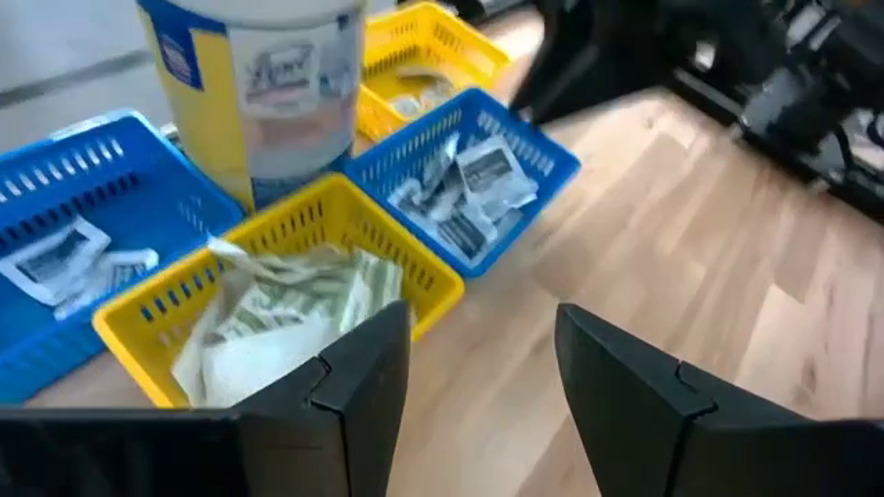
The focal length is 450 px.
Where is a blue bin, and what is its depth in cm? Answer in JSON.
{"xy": [474, 116], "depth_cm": 38.0}
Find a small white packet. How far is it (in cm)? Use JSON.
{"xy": [44, 267], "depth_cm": 26.2}
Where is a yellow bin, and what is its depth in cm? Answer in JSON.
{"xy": [329, 214], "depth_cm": 29.6}
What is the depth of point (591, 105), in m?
0.27
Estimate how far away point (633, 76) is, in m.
0.25
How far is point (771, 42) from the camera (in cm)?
20.6
